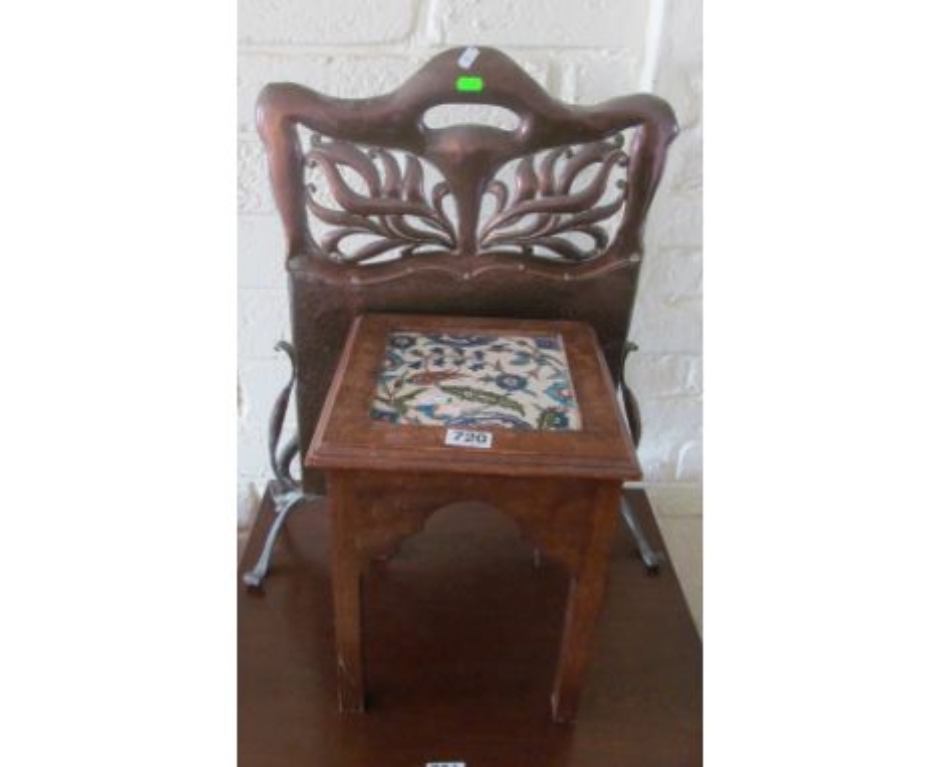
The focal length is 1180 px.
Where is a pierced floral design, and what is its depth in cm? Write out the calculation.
Location: (422, 217)
Endpoints: (306, 201), (623, 205)
Apparent span = sqrt((623 - 306)^2 + (205 - 201)^2) = 317 px
Real span: about 33.7 cm
Depth = focal length * real span / apparent span = 1180 * 33.7 / 317 = 125.4 cm
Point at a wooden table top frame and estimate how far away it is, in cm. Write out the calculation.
Location: (495, 476)
Endpoints: (306, 460), (615, 504)
Apparent span = sqrt((615 - 306)^2 + (504 - 460)^2) = 312 px
Real span: about 27.7 cm
Depth = focal length * real span / apparent span = 1180 * 27.7 / 312 = 104.8 cm
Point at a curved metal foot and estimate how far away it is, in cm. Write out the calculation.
Location: (282, 474)
Endpoints: (258, 587), (292, 346)
Apparent span = sqrt((292 - 258)^2 + (587 - 346)^2) = 243 px
Real span: about 29.7 cm
Depth = focal length * real span / apparent span = 1180 * 29.7 / 243 = 144.2 cm
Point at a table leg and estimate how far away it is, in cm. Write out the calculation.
Location: (583, 607)
Endpoints: (559, 721), (609, 488)
Apparent span = sqrt((609 - 559)^2 + (721 - 488)^2) = 238 px
Real span: about 22.3 cm
Depth = focal length * real span / apparent span = 1180 * 22.3 / 238 = 110.6 cm
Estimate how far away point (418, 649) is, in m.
1.281
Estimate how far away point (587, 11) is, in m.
1.266
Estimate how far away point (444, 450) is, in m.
1.019
